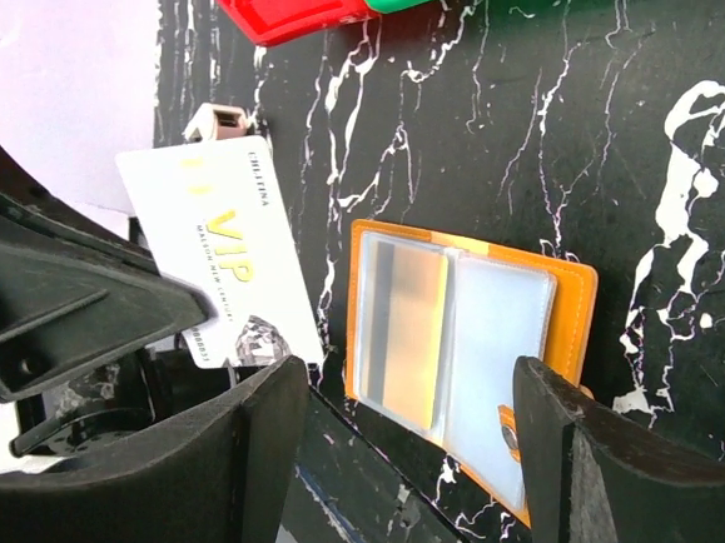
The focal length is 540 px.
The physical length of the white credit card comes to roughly 3.2 inches.
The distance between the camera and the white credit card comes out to 6.9 inches.
